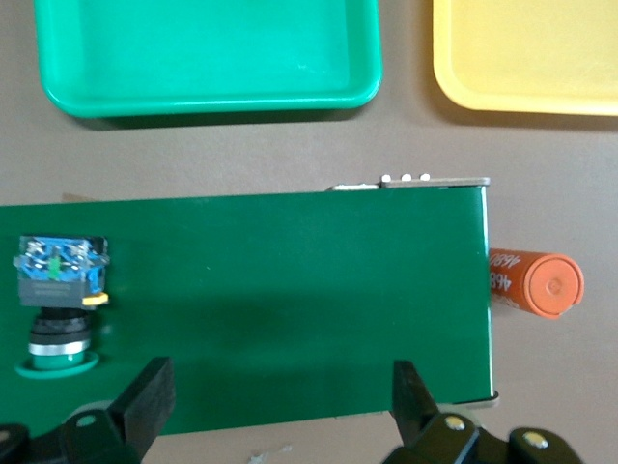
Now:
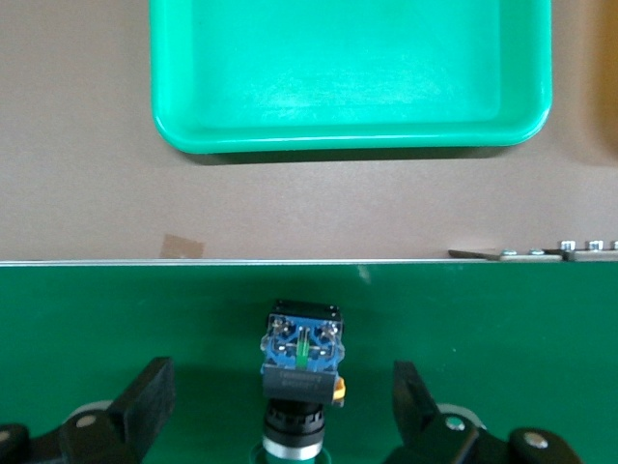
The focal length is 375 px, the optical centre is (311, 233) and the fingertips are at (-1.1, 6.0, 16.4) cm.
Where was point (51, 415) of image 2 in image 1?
out of view
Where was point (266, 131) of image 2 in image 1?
[151, 99]
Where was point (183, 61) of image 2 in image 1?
[71, 37]
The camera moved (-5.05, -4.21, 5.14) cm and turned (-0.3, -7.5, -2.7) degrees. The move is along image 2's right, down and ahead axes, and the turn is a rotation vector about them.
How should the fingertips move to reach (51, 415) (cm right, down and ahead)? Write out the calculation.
Match in image 1: out of view, so can't triangulate
Estimated depth ≈ 19.1 cm
Right of the camera ≈ -13.4 cm
Down from the camera ≈ 9.4 cm
From the fingertips = (right, down, depth) - fingertips = (-13.4, 9.4, 19.1) - (-1.1, 6.0, 16.4) = (-12.3, 3.4, 2.7) cm
Between the fingers? no
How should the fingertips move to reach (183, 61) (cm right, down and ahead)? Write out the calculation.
Match in image 1: (71, 37)
Lens distortion: small
Corrected for the turn = (71, 37) rotated by (0.3, 7.5, 2.7) degrees = (143, 39)
Parallax in x = 143 - 183 = -40 px
Pixels from centre = 143 - 311 = -168 px
Depth = (focal length * move right - pixels from centre * move ahead) / parallax = (375 * (-5.05) - (-168) * 5.14) / (-40) = (-1893.75 - (-863.52)) / (-40) = -1030.23 / (-40) = 25.8 cm
Right of the camera ≈ -8.9 cm
Down from the camera ≈ -12.0 cm
From the fingertips = (right, down, depth) - fingertips = (-8.9, -12.0, 25.8) - (-1.1, 6.0, 16.4) = (-7.8, -18.0, 9.4) cm
Between the fingers? no
